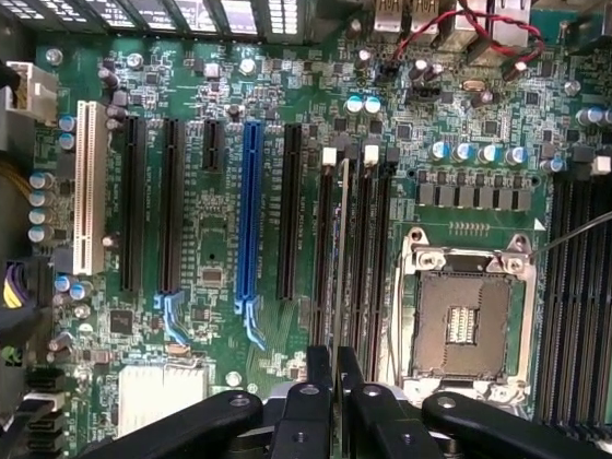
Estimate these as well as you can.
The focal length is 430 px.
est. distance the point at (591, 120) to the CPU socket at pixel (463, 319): 12.1 cm
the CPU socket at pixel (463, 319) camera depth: 23.1 cm
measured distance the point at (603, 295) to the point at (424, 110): 13.9 cm
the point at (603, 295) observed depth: 23.2 cm
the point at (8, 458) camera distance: 19.3 cm
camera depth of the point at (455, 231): 23.0 cm
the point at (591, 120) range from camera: 22.2 cm
